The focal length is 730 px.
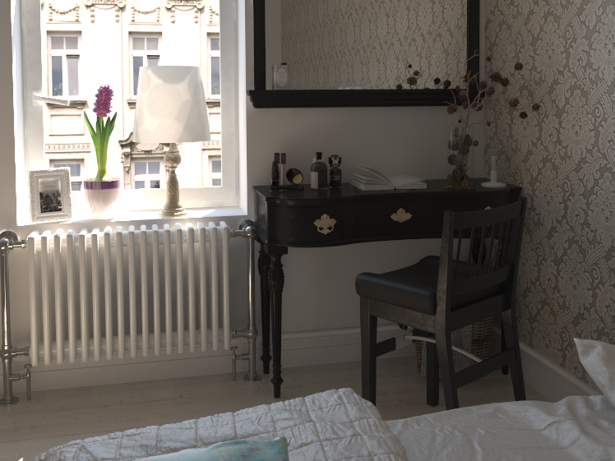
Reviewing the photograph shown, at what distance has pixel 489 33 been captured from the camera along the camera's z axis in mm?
3249

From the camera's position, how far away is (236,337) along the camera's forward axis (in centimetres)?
318

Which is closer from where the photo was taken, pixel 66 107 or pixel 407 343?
pixel 407 343

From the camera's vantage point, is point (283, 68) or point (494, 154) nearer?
point (283, 68)

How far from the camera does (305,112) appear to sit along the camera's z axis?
10.4 feet

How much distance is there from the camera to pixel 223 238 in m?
3.03

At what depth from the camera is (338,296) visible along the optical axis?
337 centimetres

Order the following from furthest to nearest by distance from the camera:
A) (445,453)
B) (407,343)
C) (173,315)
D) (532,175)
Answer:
1. (173,315)
2. (532,175)
3. (407,343)
4. (445,453)

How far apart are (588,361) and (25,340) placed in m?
2.26

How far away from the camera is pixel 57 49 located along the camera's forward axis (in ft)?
10.3

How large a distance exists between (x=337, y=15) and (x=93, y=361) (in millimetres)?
1821

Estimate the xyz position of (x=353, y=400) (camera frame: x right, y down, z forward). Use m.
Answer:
(0.10, 0.37, 1.68)

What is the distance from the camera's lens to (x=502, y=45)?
314cm

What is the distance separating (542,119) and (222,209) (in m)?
1.46

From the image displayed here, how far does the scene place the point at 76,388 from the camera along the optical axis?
315 centimetres

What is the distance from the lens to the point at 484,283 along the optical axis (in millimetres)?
2465

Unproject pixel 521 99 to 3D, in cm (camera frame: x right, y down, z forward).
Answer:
(91, -55, 303)

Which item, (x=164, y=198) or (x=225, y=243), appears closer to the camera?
(x=225, y=243)

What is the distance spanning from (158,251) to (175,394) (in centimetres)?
59

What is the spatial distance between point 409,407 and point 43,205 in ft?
5.56

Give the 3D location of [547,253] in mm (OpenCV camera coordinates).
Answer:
(958, 89, 2943)

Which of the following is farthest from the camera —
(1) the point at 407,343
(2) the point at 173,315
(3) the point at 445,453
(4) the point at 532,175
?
(2) the point at 173,315

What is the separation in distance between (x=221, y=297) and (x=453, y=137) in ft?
3.96
